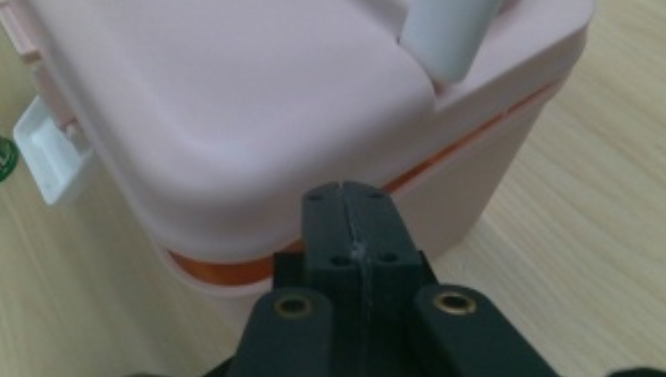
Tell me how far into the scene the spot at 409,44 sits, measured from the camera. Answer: 13 centimeters.
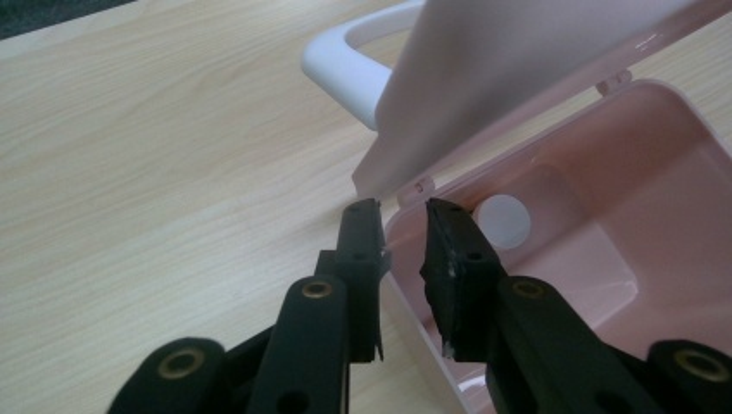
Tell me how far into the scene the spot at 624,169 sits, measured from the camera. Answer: 29 centimeters.
